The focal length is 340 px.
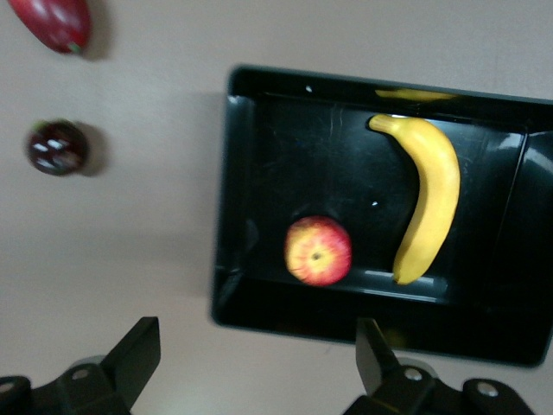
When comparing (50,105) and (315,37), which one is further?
(50,105)

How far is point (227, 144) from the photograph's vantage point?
0.951 feet

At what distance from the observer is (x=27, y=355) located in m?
0.47

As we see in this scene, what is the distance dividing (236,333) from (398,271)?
0.22 m

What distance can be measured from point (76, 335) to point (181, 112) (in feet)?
1.11

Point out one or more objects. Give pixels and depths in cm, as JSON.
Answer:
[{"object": "banana", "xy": [432, 199], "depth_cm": 33.6}, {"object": "apple", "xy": [319, 251], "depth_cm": 33.8}, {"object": "mango", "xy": [60, 21], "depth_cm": 32.1}, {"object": "box", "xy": [285, 147], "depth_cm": 37.7}, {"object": "maroon fruit", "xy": [56, 147], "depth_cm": 34.8}]

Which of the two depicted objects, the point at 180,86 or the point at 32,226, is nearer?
the point at 180,86

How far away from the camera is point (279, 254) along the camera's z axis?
1.341ft

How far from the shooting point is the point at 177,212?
1.335 ft

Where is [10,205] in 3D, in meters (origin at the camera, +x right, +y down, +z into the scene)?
(-0.340, -0.007, 0.420)

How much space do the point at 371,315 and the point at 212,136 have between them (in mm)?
270

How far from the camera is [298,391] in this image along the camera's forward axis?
0.45m

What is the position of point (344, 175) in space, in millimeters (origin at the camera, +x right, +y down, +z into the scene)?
(74, -40, 380)

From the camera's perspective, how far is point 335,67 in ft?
1.17

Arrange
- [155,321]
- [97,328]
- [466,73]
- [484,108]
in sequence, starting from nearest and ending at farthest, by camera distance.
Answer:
[155,321] < [484,108] < [466,73] < [97,328]

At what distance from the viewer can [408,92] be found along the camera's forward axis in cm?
27.4

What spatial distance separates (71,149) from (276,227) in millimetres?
241

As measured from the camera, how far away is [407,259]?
0.36m
